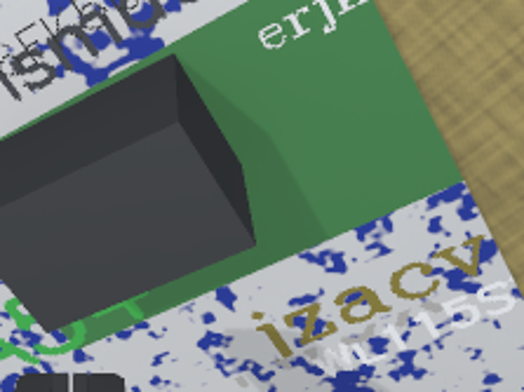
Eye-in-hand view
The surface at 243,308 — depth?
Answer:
18.3 cm
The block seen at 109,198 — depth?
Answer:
13.3 cm
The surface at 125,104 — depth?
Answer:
13.9 cm
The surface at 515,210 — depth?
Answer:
17.9 cm
